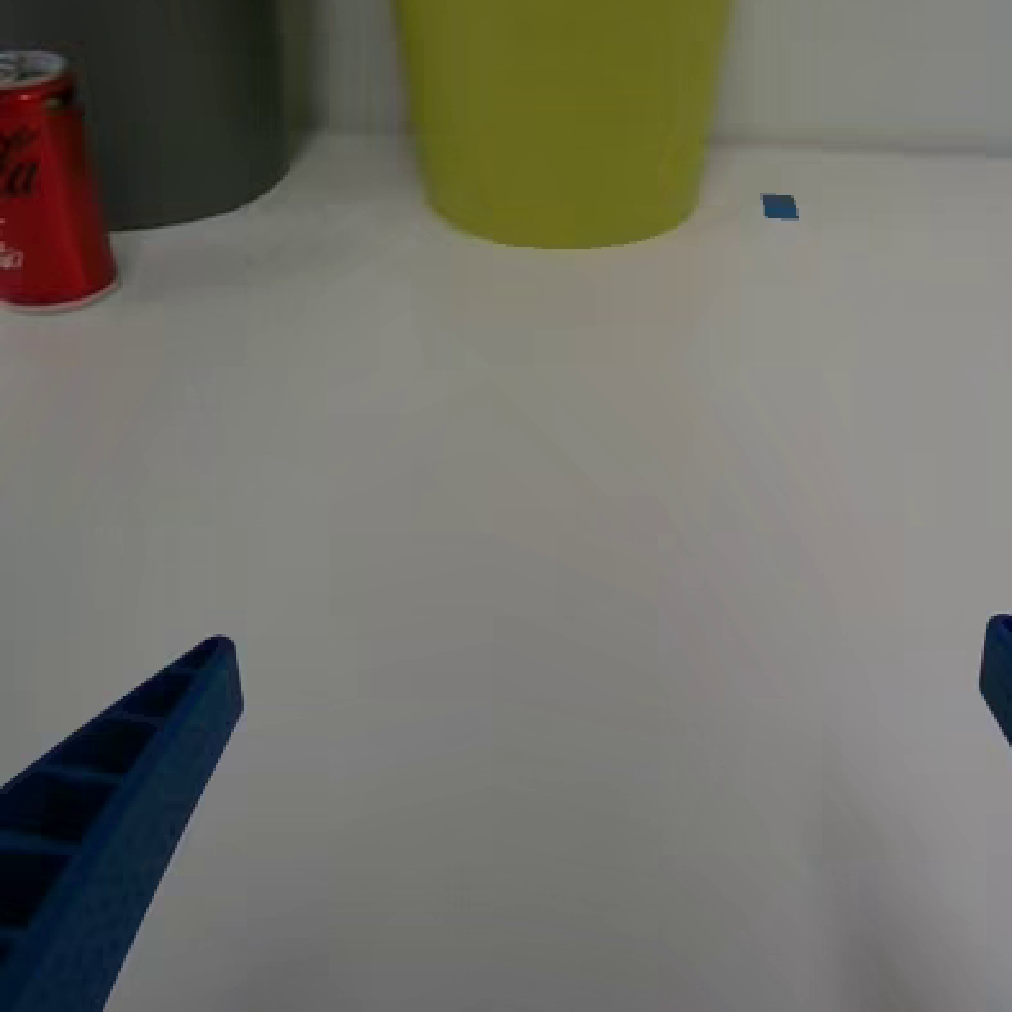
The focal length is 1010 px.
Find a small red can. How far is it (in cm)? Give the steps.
Location: (52, 235)
Endpoints: (59, 57), (59, 306)
Size in pixels = 306 - 57 = 249 px
Physical size: about 10.9 cm
Depth = focal length * physical size / size in pixels = 1010 * 10.9 / 249 = 44.2 cm
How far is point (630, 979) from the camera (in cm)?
21.5
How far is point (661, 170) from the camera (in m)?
0.534
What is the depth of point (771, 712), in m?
0.278
